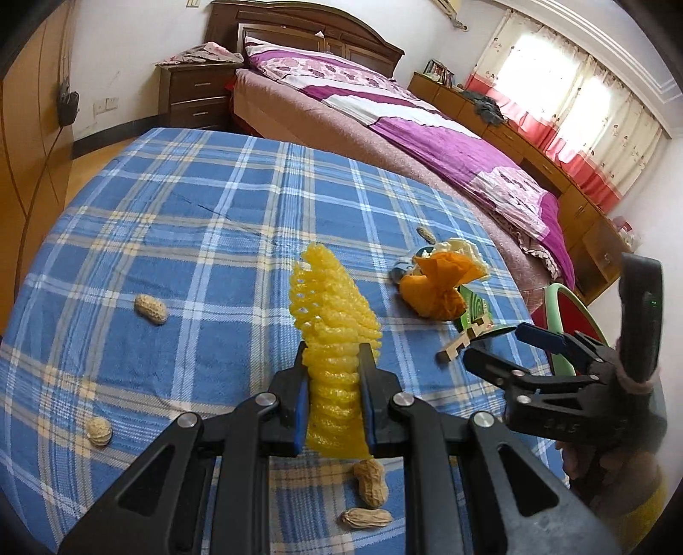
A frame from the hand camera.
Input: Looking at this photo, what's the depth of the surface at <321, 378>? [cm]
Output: 9.5 cm
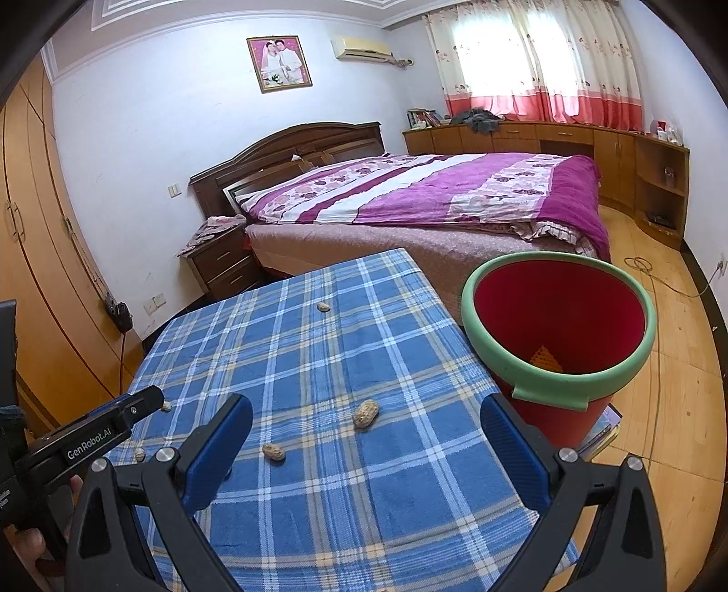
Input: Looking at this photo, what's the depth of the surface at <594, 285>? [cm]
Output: 30.1 cm
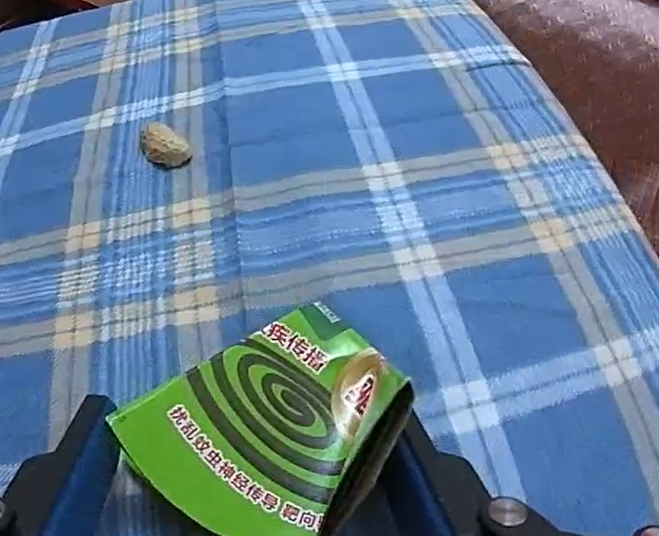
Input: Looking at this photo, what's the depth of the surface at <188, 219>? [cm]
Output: 17.6 cm
